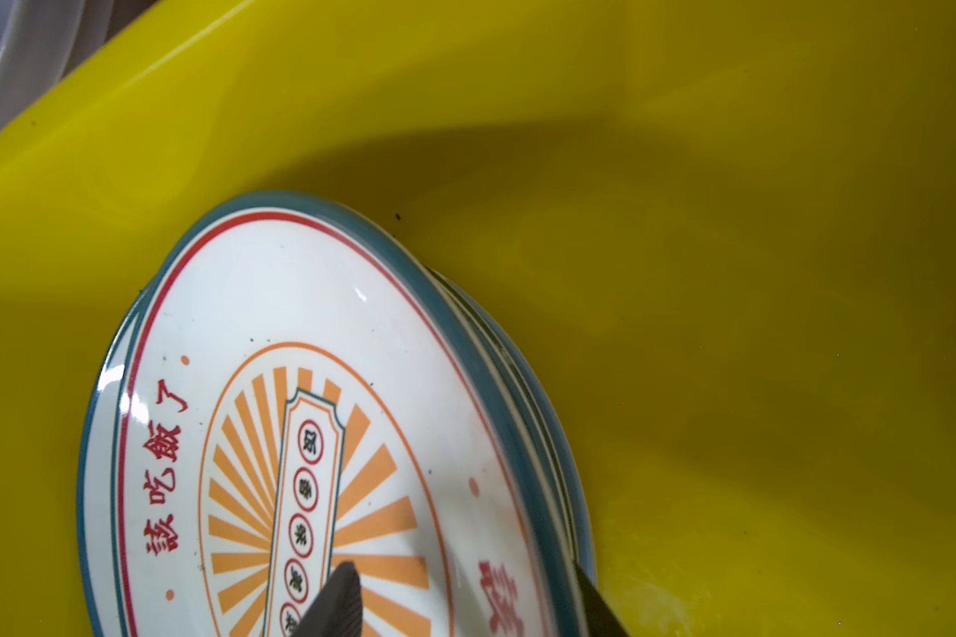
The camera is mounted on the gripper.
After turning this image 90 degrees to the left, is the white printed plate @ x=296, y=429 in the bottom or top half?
Bottom
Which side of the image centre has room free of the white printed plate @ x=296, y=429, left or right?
Right
